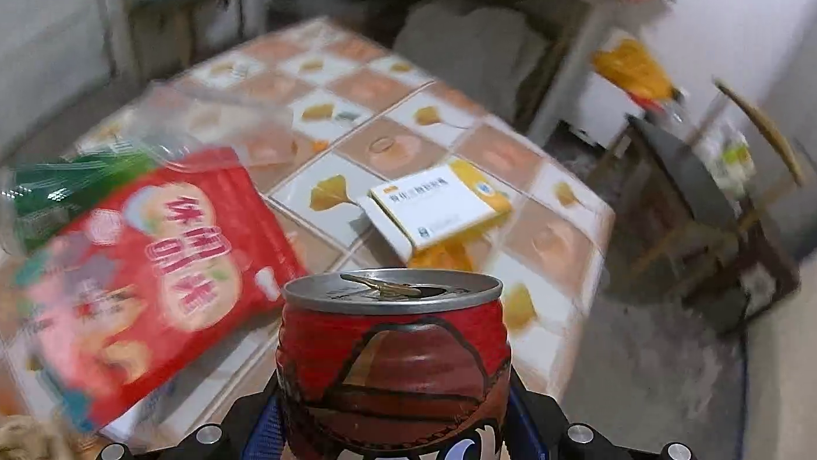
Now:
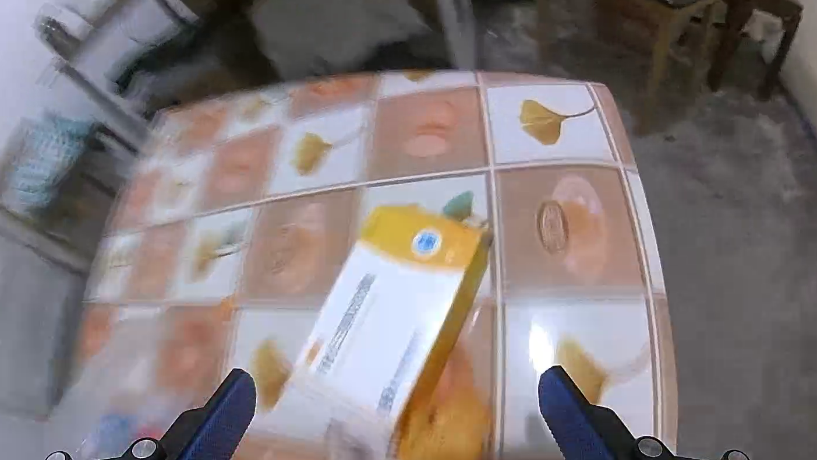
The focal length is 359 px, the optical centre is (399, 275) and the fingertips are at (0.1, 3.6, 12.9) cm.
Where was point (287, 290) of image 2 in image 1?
[372, 163]
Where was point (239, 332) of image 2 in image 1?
[321, 161]
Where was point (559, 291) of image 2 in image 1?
[531, 263]
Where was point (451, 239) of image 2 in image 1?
[498, 196]
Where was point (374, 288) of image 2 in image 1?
[443, 187]
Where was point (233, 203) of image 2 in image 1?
[356, 102]
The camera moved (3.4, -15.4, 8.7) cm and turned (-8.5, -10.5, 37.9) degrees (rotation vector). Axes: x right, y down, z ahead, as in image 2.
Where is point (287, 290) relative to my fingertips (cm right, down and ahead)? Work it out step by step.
Same point in image 1: (372, 163)
Lens distortion: small
Without the rotation = (372, 163) rotated by (8.5, 10.5, -37.9) degrees = (350, 129)
Shift in y = 129 - 290 = -161 px
Pixels from centre = 129 - 275 = -146 px
Depth = (focal length * move down - pixels from centre * move ahead) / shift = (359 * (-15.4) - (-146) * 8.7) / (-161) = (-5528.6 - (-1270.2)) / (-161) = -4258.4 / (-161) = 26.4 cm
Right of the camera ≈ -8.6 cm
Down from the camera ≈ 1.1 cm
From the fingertips = (right, down, depth) - fingertips = (-8.6, 1.1, 26.4) - (0.1, 3.6, 12.9) = (-8.7, -2.5, 13.5) cm
Would the fingertips close on that exact spot? no
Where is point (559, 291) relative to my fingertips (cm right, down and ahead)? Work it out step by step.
Same point in image 1: (531, 263)
Lens distortion: small
Without the rotation = (531, 263) rotated by (8.5, 10.5, -37.9) degrees = (554, 98)
Shift in y = 98 - 291 = -193 px
Pixels from centre = 98 - 275 = -177 px
Depth = (focal length * move down - pixels from centre * move ahead) / shift = (359 * (-15.4) - (-177) * 8.7) / (-193) = (-5528.6 - (-1539.9)) / (-193) = -3988.7 / (-193) = 20.7 cm
Right of the camera ≈ 10.0 cm
Down from the camera ≈ 1.0 cm
From the fingertips = (right, down, depth) - fingertips = (10.0, 1.0, 20.7) - (0.1, 3.6, 12.9) = (9.9, -2.6, 7.8) cm
Would the fingertips close on that exact spot? no
